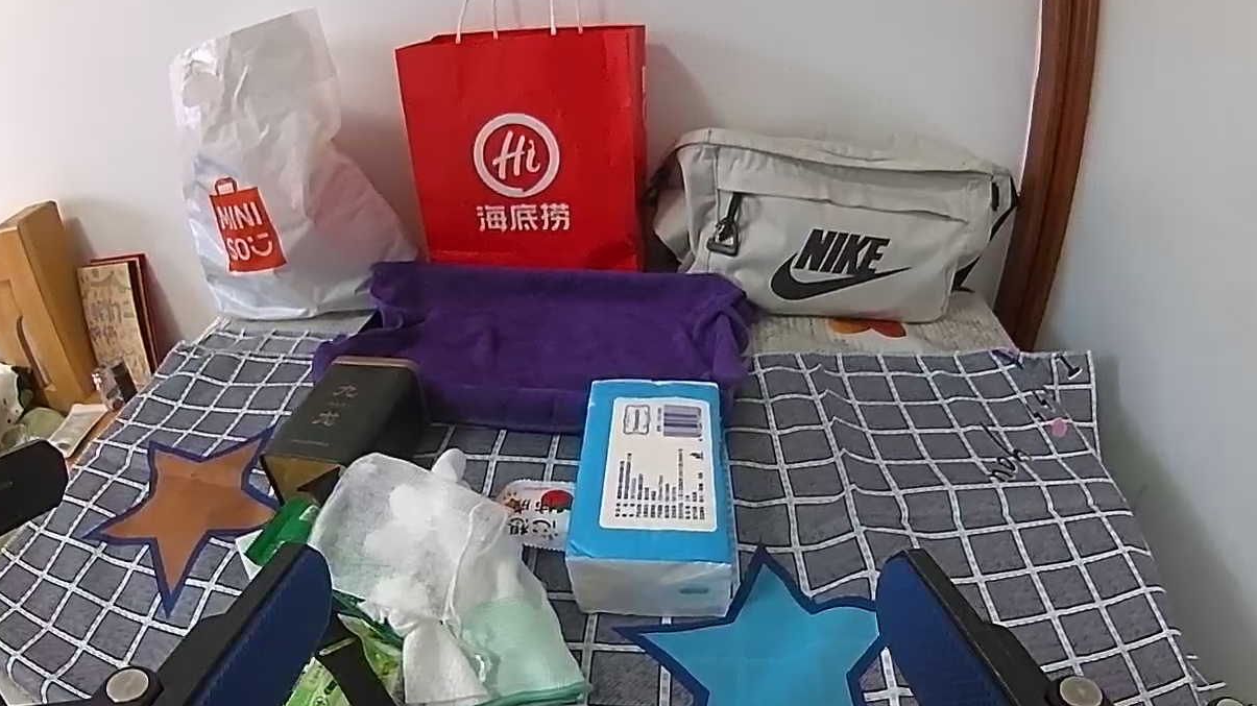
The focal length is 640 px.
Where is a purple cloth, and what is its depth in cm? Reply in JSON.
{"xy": [507, 345], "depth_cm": 59.5}
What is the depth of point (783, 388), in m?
0.53
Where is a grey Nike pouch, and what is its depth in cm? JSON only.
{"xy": [820, 227], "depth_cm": 58.6}
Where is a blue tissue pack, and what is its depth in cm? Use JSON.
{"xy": [652, 533], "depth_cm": 33.9}
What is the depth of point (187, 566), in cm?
37.1
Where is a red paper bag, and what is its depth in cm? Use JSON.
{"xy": [525, 124], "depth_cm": 57.9}
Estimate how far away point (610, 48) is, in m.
0.54
